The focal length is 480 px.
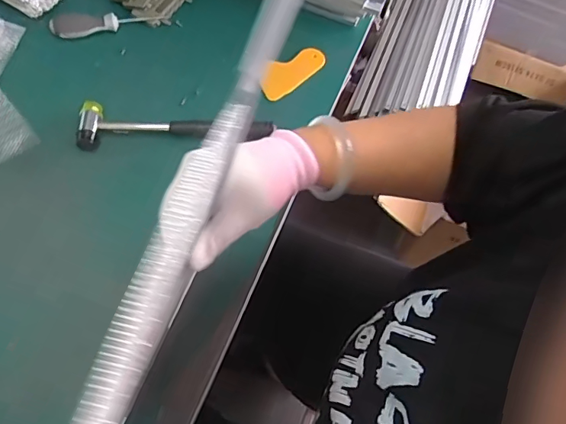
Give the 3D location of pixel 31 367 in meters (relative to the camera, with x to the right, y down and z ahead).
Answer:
(-0.256, 0.158, 0.486)

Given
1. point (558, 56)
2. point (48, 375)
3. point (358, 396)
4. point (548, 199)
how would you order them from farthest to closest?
point (558, 56) → point (48, 375) → point (358, 396) → point (548, 199)

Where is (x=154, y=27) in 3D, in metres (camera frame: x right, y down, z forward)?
(-0.183, -0.262, 0.678)

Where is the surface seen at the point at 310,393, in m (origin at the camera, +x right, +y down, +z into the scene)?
(0.055, 0.361, 0.950)

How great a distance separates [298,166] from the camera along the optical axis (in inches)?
15.34

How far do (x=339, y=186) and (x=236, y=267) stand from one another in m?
0.20

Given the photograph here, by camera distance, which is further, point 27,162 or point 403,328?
point 27,162

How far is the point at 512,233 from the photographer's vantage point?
33.8 cm

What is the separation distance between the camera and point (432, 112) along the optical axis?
0.46 m

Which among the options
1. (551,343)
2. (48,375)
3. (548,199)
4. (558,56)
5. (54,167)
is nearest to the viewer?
(551,343)

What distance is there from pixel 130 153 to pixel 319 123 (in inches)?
10.68

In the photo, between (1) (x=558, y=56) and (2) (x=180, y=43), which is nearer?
(2) (x=180, y=43)

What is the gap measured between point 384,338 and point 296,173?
0.14 m

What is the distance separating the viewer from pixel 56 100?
0.62m

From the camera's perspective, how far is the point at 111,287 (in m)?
0.54

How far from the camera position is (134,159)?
22.80 inches

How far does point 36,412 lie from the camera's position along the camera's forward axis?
471 mm

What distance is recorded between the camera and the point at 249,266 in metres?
0.58

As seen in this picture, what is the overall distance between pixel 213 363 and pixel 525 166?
15.00 inches

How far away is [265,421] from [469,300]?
890mm

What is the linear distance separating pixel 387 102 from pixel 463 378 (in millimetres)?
873

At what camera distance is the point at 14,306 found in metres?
0.50

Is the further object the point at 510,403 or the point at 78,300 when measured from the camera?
the point at 78,300
